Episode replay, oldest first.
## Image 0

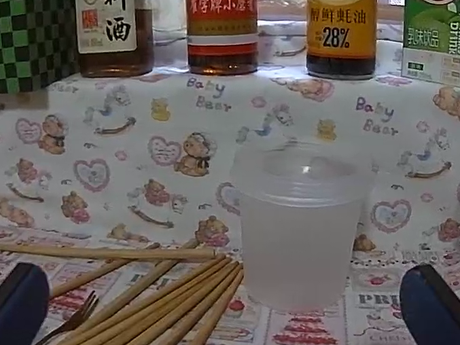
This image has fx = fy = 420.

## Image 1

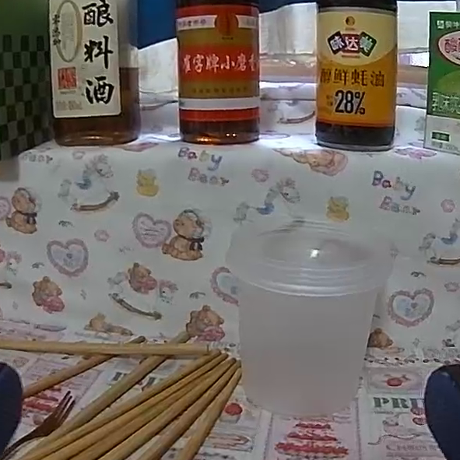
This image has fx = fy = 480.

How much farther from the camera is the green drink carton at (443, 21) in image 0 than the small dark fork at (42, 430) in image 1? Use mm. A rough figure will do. 48 mm
